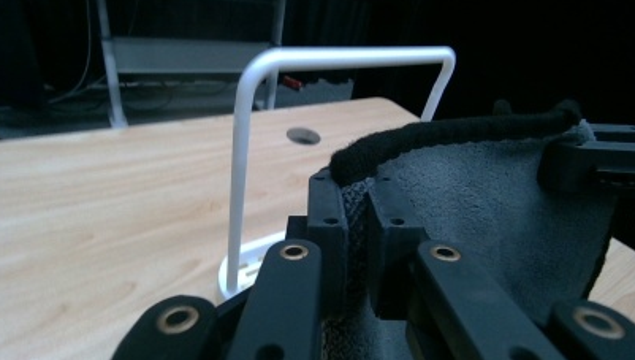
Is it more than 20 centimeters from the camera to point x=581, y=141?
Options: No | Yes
No
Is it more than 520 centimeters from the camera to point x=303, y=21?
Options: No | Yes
No
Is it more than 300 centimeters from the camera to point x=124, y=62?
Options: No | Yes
No
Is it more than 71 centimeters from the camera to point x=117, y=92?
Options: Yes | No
Yes
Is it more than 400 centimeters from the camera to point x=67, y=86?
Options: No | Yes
No
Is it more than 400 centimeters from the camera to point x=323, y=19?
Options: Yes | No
No
